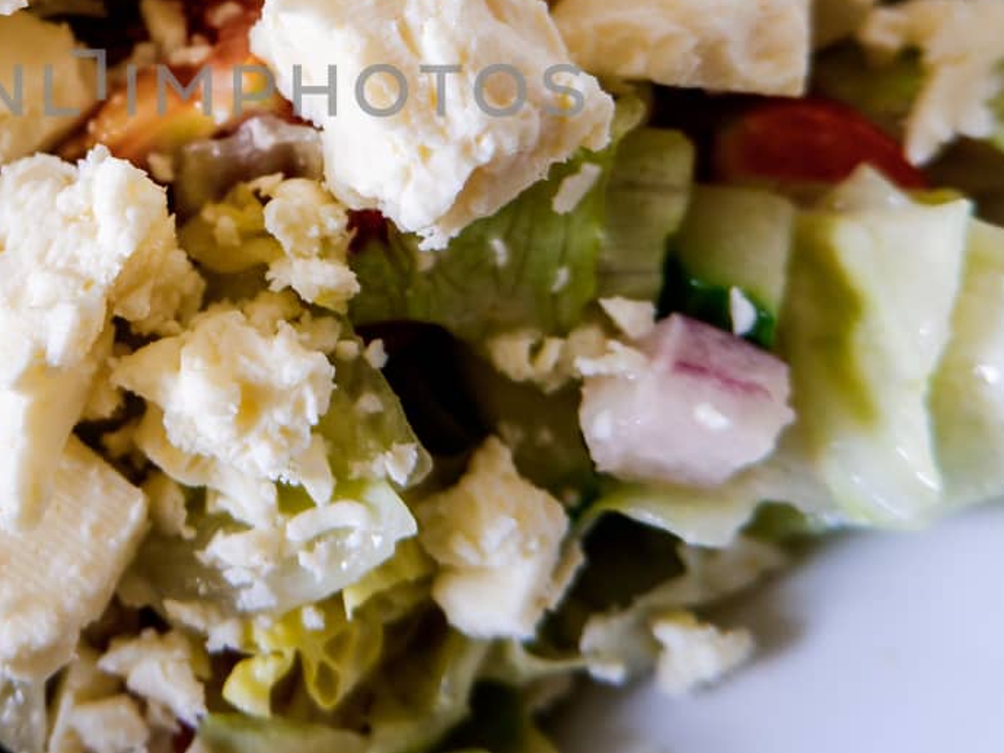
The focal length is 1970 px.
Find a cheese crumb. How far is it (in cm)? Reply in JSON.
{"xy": [953, 57], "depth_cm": 16.3}
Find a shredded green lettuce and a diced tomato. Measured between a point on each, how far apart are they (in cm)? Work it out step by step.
Shredded green lettuce: pixel (542, 246), depth: about 14.6 cm
Diced tomato: pixel (809, 146), depth: about 16.2 cm
Difference in the image plane: about 2.5 cm
Depth difference = 16.2 - 14.6 = 1.6 cm
Straight-line distance = sqrt(difference in the image plane^2 + depth difference^2) = sqrt(2.5^2 + 1.6^2) = 3.0 cm
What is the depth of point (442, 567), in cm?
15.0
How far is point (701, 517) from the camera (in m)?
0.150
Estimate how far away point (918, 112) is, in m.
0.160
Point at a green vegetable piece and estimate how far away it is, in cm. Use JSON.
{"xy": [872, 347], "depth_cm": 15.2}
